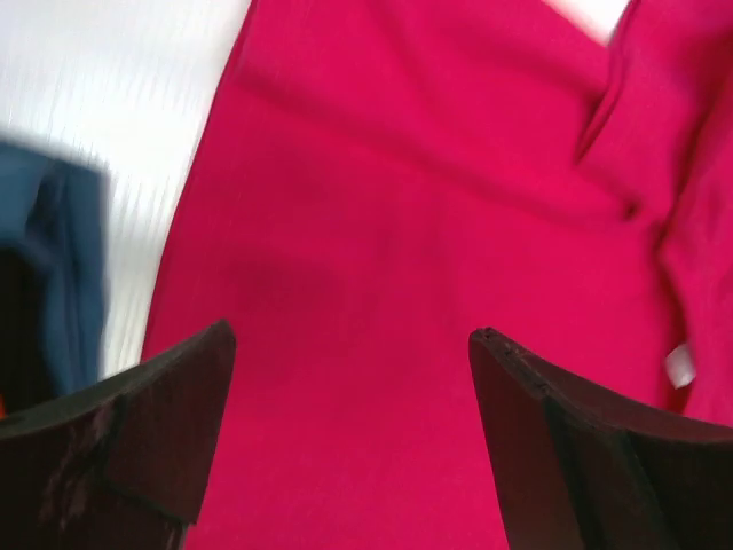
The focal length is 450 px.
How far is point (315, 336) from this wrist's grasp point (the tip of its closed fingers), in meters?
0.086

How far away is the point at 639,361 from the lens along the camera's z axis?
297 mm

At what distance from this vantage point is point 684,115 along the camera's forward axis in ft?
0.872

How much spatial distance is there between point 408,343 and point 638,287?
158 mm

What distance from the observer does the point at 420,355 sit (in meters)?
0.251

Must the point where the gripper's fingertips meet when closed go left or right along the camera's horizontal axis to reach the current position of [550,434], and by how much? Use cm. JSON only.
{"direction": "right", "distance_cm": 4.0}

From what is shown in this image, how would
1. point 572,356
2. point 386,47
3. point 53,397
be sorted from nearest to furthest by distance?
point 53,397
point 386,47
point 572,356

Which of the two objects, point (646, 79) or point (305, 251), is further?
point (646, 79)

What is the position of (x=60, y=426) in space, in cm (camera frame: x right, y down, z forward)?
(-4.8, 2.2, 6.8)

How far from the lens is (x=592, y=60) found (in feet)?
0.798

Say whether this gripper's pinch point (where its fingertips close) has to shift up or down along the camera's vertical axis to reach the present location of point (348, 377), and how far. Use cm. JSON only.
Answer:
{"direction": "down", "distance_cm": 3.3}

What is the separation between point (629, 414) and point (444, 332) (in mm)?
177

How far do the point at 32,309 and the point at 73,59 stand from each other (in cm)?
10.3

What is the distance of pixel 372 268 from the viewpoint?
233 mm

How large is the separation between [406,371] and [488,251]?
81 mm

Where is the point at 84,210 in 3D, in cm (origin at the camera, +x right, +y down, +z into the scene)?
(-11.8, -2.9, 18.4)

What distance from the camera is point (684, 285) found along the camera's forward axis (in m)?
0.295

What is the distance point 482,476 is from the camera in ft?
0.915

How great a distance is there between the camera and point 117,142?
7.50 inches

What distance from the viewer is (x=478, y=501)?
0.282 meters

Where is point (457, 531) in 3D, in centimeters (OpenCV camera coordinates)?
(5.6, 15.9, 28.2)

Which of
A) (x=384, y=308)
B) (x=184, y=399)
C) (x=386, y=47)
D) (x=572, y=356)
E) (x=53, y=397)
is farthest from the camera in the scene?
(x=572, y=356)

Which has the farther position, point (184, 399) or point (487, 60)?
point (487, 60)

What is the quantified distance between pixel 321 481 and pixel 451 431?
8.1 centimetres

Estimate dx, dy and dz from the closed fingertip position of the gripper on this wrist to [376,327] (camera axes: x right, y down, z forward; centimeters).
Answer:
(1.0, 0.6, 9.1)

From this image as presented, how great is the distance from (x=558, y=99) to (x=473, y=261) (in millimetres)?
99
